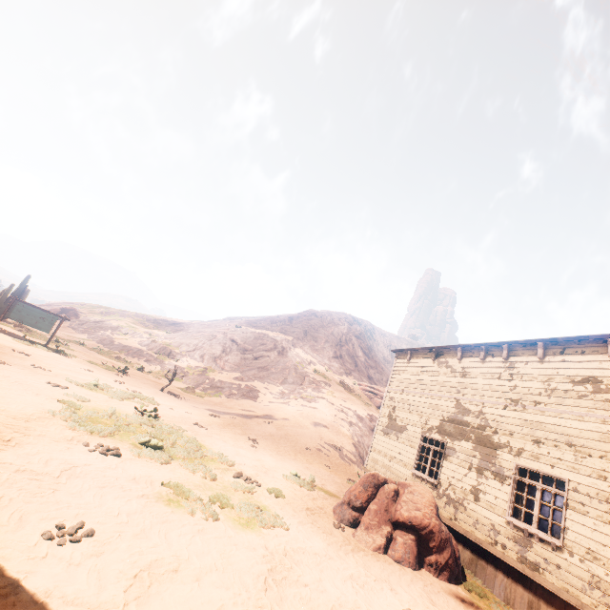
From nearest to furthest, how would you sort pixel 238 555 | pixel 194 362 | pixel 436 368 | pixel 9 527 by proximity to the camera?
pixel 9 527, pixel 238 555, pixel 436 368, pixel 194 362

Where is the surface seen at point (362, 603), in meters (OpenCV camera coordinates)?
(0.98, 5.09, 5.20)

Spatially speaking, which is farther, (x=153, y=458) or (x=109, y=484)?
(x=153, y=458)

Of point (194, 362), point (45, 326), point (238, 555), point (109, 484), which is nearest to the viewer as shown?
point (238, 555)

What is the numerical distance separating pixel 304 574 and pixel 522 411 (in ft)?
25.9

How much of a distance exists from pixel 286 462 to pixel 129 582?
452 inches

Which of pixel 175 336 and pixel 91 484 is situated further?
pixel 175 336

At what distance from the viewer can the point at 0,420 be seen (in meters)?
6.48

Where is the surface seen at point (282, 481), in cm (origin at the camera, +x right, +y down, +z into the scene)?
(-80, 630, 1086)

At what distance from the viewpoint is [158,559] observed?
4.30 m

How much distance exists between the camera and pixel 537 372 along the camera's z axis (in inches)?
373

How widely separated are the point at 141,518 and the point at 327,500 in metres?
7.43

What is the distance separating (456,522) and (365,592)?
225 inches

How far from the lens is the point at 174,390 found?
24453mm

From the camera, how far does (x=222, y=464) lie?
10.0 meters

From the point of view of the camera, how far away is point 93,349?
31.5 meters

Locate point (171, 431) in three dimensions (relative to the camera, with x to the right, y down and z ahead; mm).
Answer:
(-4747, 4477, 10812)

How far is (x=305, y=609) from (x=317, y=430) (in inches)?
736

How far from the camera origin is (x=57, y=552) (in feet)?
12.3

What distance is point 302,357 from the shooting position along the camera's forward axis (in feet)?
139

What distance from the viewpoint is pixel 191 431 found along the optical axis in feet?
41.9

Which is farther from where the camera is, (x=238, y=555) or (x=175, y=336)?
(x=175, y=336)

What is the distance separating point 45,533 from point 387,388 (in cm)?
1449
